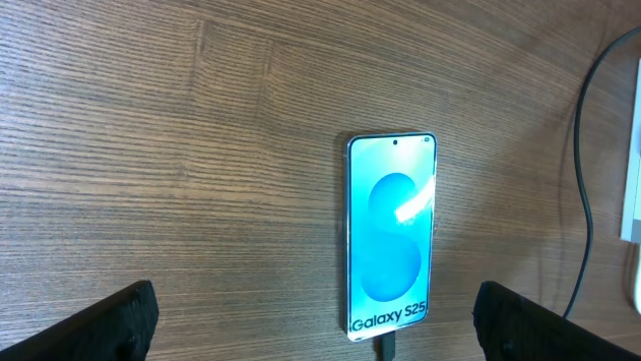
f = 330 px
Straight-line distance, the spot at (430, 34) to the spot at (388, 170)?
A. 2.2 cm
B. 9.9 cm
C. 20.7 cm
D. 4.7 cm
B
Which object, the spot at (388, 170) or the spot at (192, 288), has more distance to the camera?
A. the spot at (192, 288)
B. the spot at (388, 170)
B
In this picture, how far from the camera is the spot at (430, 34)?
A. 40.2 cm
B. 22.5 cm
B
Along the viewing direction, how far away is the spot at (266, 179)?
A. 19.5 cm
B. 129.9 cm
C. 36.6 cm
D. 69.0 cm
A
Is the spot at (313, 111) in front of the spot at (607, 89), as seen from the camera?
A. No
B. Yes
B
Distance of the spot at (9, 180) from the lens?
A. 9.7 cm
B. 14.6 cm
B
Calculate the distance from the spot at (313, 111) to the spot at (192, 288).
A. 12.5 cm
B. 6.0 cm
A
